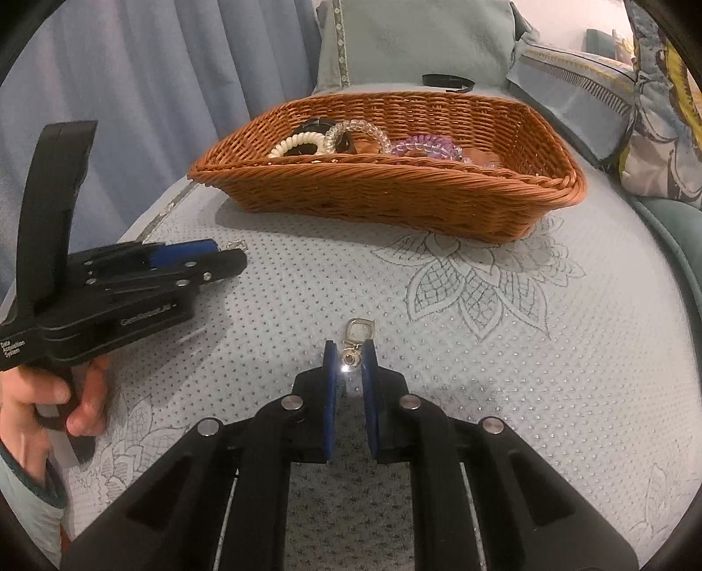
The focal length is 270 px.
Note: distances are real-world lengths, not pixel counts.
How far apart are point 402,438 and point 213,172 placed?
0.195m

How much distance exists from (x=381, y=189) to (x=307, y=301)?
0.251 feet

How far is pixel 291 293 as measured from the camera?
0.159m

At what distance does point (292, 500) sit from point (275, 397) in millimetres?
51

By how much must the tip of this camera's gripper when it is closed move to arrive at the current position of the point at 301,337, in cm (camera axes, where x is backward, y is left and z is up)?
(-0.9, 2.6, 1.0)

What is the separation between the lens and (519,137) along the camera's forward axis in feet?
0.604

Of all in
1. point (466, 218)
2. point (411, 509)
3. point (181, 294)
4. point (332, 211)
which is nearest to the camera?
point (411, 509)

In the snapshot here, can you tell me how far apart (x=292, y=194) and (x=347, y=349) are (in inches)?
4.58

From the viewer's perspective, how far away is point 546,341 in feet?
0.363

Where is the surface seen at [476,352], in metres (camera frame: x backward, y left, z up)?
(-0.116, -0.061, -0.032)

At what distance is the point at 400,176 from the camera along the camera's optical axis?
4.67 inches

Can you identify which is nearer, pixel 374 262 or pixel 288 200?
pixel 374 262

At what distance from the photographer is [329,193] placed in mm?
168

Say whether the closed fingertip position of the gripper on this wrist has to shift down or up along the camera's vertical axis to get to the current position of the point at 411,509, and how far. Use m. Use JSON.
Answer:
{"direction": "down", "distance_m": 0.051}

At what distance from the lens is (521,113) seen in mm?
179

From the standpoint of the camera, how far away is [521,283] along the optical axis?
13.6 cm

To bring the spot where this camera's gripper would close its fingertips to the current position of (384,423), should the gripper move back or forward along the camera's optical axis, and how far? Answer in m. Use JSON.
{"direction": "back", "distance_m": 0.056}

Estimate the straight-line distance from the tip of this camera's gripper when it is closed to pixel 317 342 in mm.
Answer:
19

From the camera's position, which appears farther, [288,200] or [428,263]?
[288,200]

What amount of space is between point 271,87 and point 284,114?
1.994 feet

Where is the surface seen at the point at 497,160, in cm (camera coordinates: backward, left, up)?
(-20.9, -14.1, 11.9)

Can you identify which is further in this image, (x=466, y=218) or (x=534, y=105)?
(x=534, y=105)

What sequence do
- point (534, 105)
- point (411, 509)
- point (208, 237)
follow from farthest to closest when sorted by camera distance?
point (534, 105) → point (208, 237) → point (411, 509)

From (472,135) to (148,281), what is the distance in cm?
29.2

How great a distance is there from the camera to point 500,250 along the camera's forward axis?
15.6 centimetres

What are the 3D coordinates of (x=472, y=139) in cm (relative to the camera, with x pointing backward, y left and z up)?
(-22.6, -12.5, 14.8)

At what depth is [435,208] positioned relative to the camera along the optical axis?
14.8 cm
